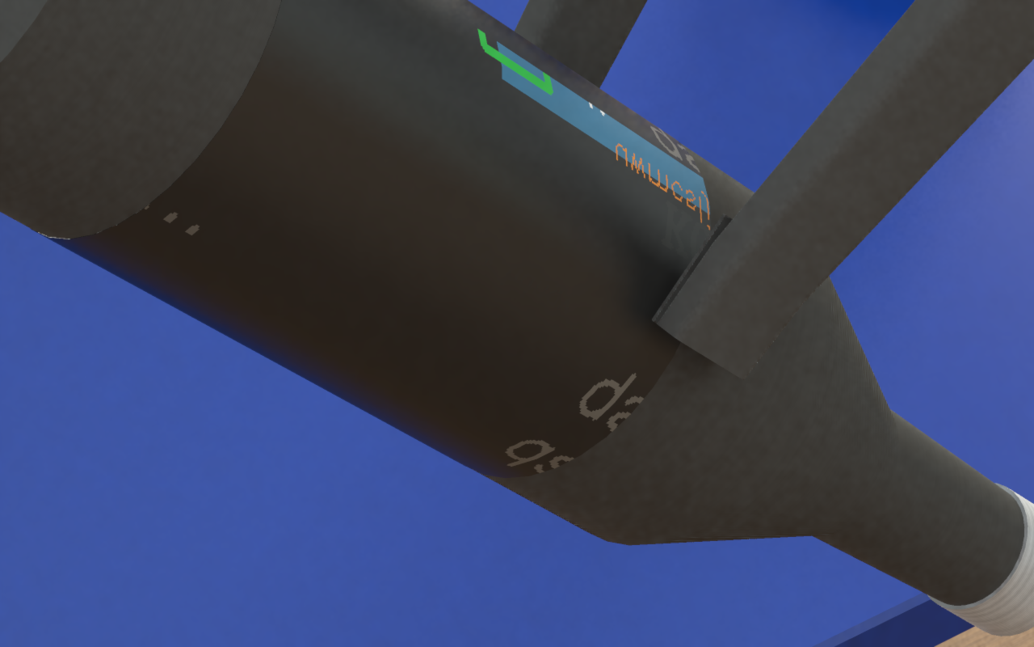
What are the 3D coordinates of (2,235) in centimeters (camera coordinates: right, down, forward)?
(-16.3, -2.8, 105.7)

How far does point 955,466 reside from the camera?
0.713m

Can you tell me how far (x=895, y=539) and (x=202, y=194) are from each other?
205 millimetres

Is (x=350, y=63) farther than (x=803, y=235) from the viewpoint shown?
No

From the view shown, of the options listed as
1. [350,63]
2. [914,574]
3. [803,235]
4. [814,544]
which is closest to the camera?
[350,63]

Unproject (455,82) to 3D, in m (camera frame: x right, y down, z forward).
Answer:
(-0.011, -0.042, 0.587)

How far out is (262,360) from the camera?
1.023 metres

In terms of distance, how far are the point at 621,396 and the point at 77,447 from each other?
0.400m

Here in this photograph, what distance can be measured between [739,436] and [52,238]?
0.463ft

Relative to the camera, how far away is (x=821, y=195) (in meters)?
0.605

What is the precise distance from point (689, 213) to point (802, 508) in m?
0.077

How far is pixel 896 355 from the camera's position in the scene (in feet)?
3.406

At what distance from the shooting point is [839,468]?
0.671 metres

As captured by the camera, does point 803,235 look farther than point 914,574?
No

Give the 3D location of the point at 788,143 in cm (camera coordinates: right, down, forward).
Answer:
(9.0, -6.0, 110.8)

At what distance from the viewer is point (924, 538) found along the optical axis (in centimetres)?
70.7

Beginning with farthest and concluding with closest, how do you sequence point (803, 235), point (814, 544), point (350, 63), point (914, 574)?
point (814, 544), point (914, 574), point (803, 235), point (350, 63)

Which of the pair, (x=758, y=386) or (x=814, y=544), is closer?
(x=758, y=386)

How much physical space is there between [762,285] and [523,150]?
5.2cm

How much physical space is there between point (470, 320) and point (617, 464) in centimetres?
5.3

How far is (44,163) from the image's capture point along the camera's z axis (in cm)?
55.3

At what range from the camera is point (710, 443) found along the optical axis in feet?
2.091

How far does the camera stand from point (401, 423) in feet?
2.061
